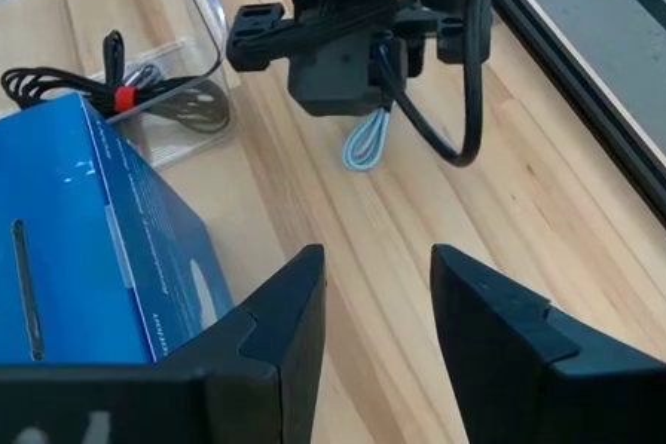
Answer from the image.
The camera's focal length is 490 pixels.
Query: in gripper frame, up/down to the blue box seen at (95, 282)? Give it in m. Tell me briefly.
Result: 0.046 meters down.
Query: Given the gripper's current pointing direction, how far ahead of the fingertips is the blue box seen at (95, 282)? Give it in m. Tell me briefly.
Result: Roughly 0.063 meters.
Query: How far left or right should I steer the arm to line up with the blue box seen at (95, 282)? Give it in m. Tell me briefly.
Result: Approximately 0.104 meters to the left.
